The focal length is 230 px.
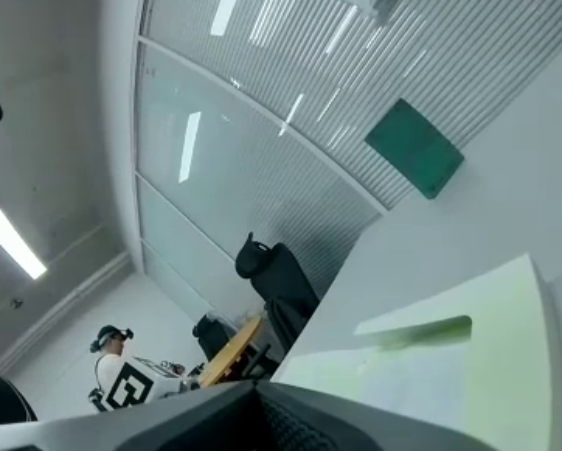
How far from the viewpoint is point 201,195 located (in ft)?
5.49

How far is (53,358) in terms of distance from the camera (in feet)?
7.30

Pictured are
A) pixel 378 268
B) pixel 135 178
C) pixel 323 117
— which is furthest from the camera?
pixel 135 178

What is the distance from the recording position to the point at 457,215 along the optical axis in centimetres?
45.5

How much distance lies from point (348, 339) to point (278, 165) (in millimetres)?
946

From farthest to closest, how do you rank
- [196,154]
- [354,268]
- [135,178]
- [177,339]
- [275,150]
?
1. [177,339]
2. [135,178]
3. [196,154]
4. [275,150]
5. [354,268]

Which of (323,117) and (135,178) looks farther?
(135,178)

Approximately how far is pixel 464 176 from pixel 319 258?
94.0 cm

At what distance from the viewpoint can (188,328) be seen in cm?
339.9

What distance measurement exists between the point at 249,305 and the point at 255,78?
1.84 metres

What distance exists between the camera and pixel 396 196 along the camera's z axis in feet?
3.14

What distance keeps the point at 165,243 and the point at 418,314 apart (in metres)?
2.63

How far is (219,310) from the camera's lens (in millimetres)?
2611

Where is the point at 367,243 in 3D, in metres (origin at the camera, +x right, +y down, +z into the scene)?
(0.346, 0.065, 0.922)

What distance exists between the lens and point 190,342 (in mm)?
3280

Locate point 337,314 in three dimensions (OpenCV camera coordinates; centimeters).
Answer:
(15.8, 23.8, 60.1)

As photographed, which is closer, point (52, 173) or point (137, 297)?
point (52, 173)

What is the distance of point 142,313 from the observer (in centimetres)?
321.6

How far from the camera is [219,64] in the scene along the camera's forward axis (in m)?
1.06

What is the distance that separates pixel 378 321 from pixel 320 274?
115.6 cm

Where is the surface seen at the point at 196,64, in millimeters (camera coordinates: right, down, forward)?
(-422, -863, 1110)

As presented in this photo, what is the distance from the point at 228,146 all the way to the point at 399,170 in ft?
3.11

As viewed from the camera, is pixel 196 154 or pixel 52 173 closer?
pixel 196 154
